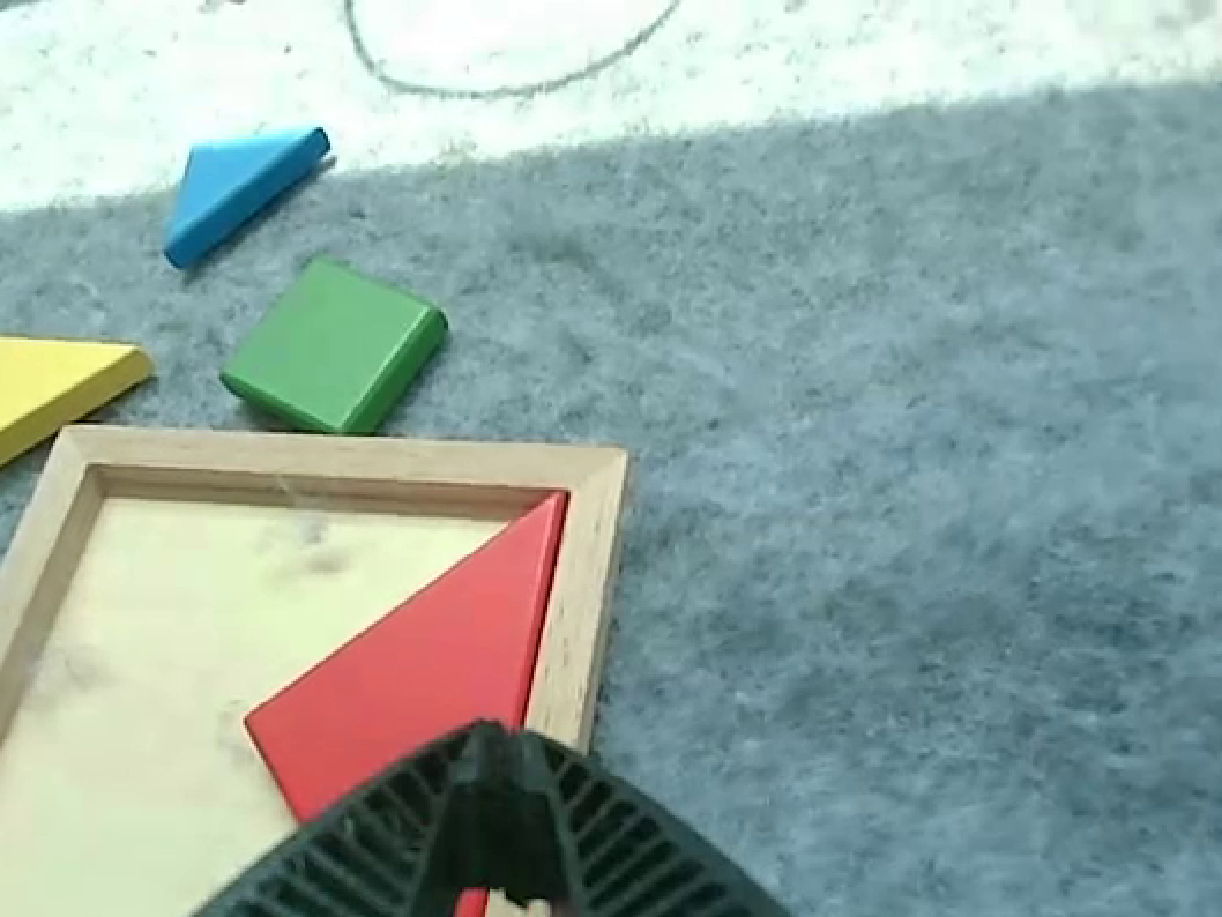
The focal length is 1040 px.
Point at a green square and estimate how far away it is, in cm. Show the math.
Location: (343, 345)
Edges: (285, 417), (384, 287)
Apparent span = √((384 − 285)² + (417 − 287)²) = 163 px
Real span ≈ 3.5 cm
Distance = focal length × real span / apparent span = 1040 × 3.5 / 163 = 22.3 cm
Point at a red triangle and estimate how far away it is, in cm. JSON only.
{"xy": [444, 659], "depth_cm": 17.4}
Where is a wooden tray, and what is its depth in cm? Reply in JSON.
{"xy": [91, 791], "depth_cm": 18.4}
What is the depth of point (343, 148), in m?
0.25
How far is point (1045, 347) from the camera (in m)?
0.19
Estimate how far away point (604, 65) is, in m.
0.25
